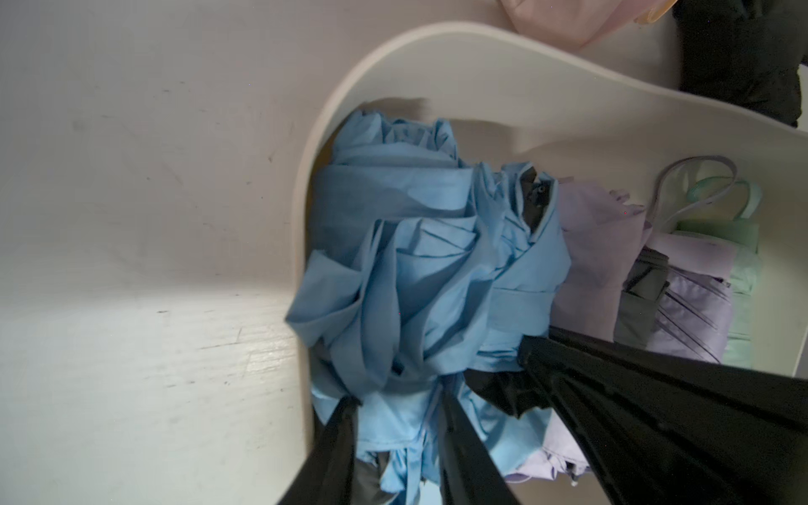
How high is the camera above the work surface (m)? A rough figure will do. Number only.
0.14
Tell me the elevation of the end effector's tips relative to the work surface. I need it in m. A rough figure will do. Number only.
0.07
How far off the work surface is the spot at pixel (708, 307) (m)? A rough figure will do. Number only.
0.05
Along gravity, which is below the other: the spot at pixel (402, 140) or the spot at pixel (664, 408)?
spot at pixel (402, 140)
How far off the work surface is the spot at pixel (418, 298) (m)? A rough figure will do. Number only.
0.06
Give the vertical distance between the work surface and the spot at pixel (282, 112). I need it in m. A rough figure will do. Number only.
0.00
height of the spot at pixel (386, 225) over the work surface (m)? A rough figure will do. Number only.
0.06
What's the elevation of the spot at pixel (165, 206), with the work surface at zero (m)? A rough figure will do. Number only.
0.00
